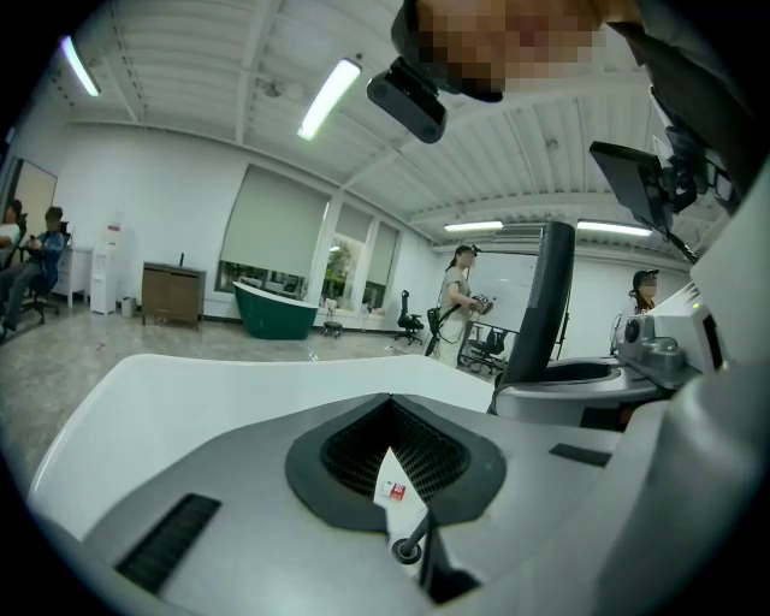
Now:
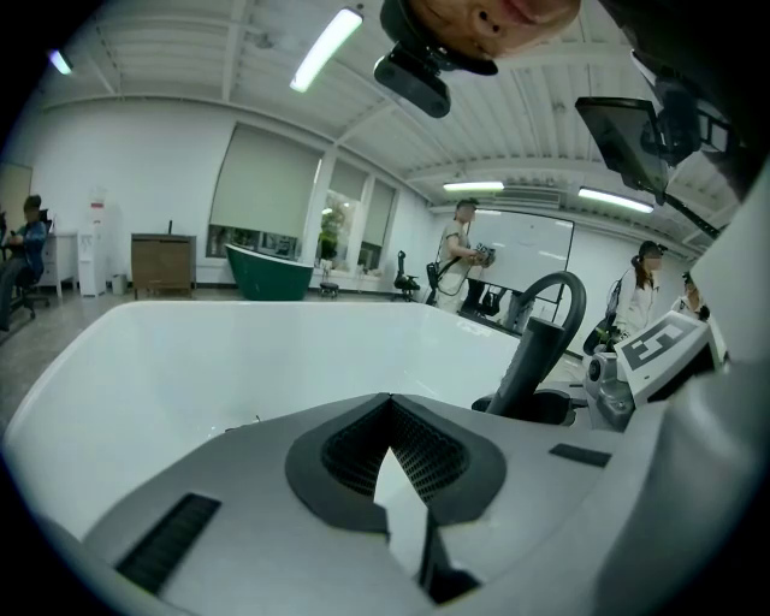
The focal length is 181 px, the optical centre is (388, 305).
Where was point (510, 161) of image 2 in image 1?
[508, 201]
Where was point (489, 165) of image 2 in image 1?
[487, 205]
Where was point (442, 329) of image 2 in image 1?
[438, 381]
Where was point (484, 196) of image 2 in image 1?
[484, 235]
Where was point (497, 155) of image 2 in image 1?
[495, 196]
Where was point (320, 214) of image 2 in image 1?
[327, 255]
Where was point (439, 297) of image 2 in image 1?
[441, 343]
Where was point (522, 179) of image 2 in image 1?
[521, 217]
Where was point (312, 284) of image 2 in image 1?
[316, 323]
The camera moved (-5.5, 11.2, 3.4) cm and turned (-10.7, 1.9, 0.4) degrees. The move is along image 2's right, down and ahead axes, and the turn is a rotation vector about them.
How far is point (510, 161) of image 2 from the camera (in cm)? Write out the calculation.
Same point in image 1: (508, 201)
Lens distortion: too large to triangulate
Estimated depth ≈ 199.0 cm
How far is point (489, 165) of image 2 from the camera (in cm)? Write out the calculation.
Same point in image 1: (487, 205)
Lens distortion: too large to triangulate
Estimated depth ≈ 223.1 cm
